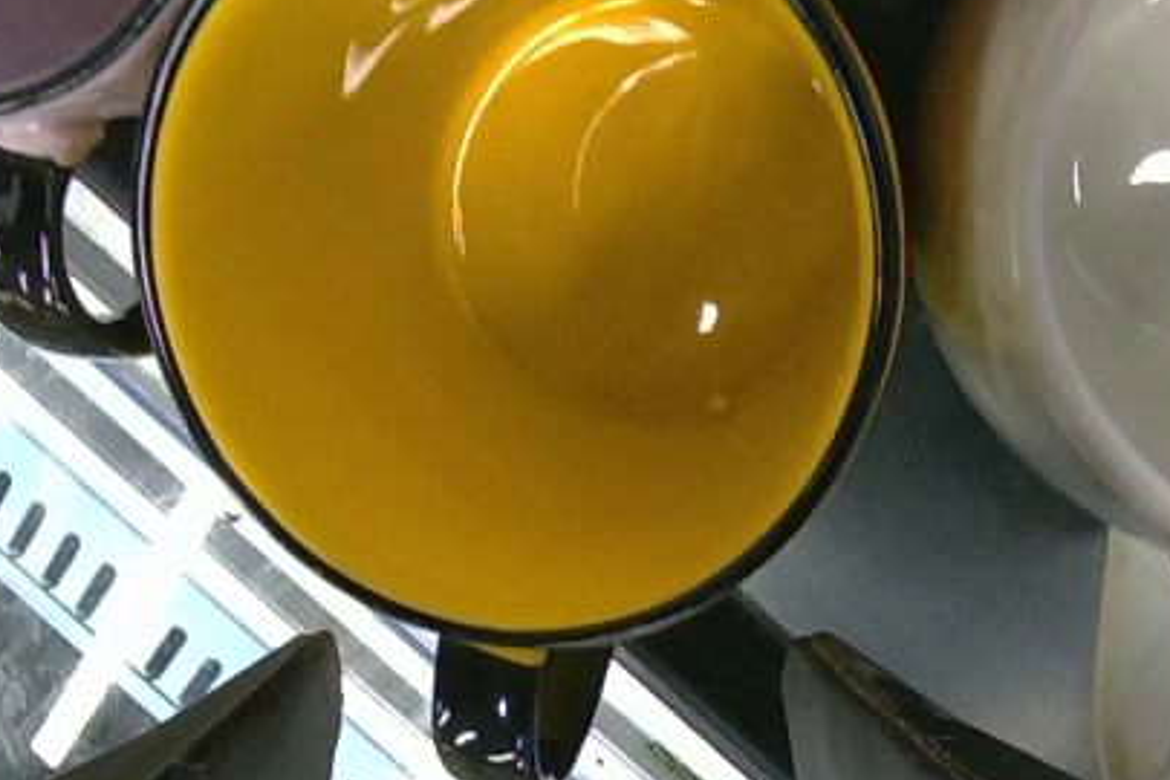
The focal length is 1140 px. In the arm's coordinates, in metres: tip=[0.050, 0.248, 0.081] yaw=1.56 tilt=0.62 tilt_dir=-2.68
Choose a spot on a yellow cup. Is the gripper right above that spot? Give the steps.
Yellow cup: pixel (530, 221)
Where the gripper would land: (562, 662)
Error right in the image ≈ -0.026 m
Error up in the image ≈ 0.052 m
Image right, in the arm's axes = (cos(yaw), sin(yaw)) = (cos(1.56), sin(1.56)) = (0.011, 1.000)
Image up, in the arm's axes = (-sin(yaw), cos(yaw)) = (-1.000, 0.011)
Move = error right * image right + error up * image up = -0.026 * (0.011, 1.000) + 0.052 * (-1.000, 0.011) = (-0.052, -0.025) m
Goal = tip + move = (0.050, 0.248) + (-0.052, -0.025) = (-0.002, 0.223) m
Length of the move = sqrt((-0.052)^2 + (-0.025)^2) = 0.058 m
Lined up (within 0.02 m)? 0.058 >= 0.02, so no
